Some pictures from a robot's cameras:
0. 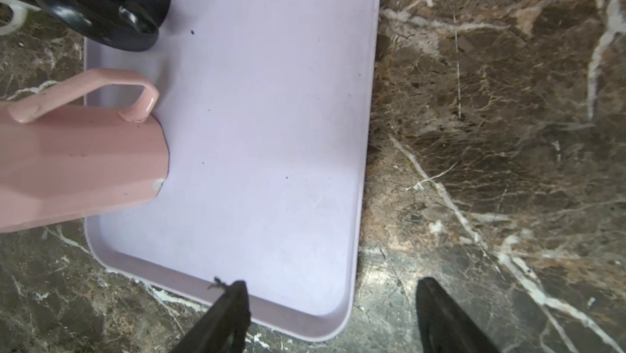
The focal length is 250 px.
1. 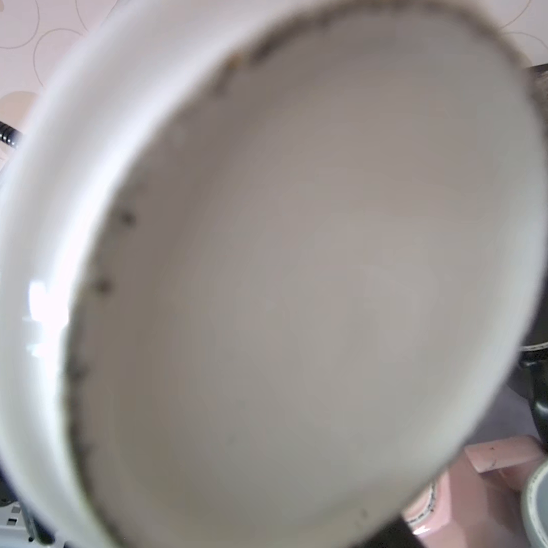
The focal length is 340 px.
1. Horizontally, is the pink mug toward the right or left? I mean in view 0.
left
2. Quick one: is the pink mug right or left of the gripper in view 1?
right
